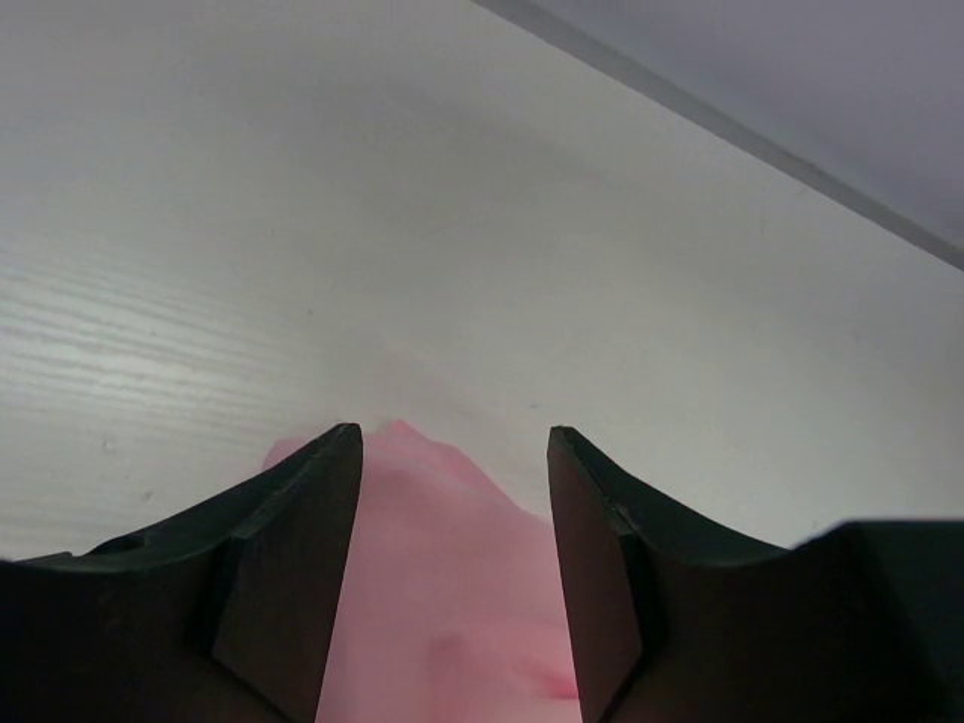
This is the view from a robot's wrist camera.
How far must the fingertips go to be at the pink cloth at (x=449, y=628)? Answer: 109 mm
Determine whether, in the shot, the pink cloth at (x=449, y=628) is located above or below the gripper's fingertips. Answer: below
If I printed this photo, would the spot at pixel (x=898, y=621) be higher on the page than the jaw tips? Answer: no
